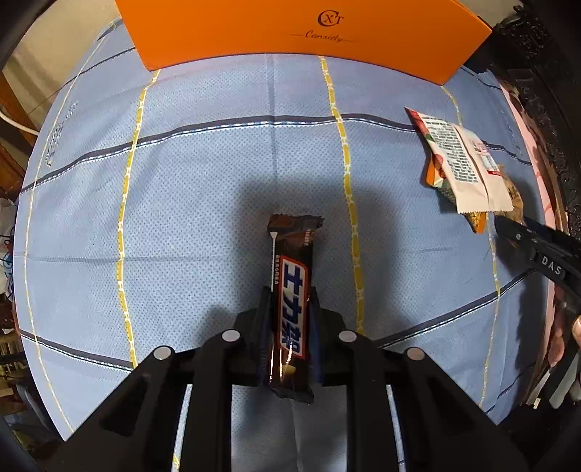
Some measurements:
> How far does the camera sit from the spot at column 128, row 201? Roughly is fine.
12 centimeters.
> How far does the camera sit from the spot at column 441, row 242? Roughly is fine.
14 centimeters.
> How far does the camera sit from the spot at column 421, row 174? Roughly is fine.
15 centimeters.
